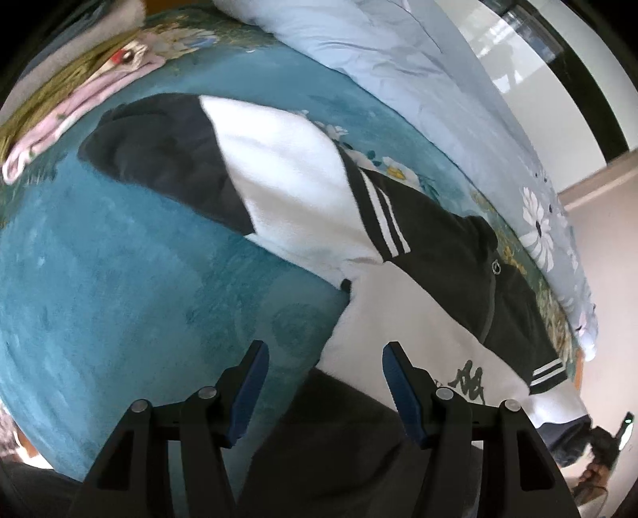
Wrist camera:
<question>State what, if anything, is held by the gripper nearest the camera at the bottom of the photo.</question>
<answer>The nearest grippers are not holding anything.</answer>
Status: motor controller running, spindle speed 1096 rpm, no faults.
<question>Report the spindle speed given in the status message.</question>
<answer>1096 rpm</answer>
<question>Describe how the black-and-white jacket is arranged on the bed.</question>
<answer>Laid out with a sleeve extended</answer>
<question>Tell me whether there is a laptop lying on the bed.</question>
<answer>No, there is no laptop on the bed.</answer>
<question>What depth would a depth sensor at the camera report for the light blue daisy quilt at pixel column 399, row 72? No need to be exact. Say it as you would aloud.</question>
<answer>thirty-five centimetres</answer>
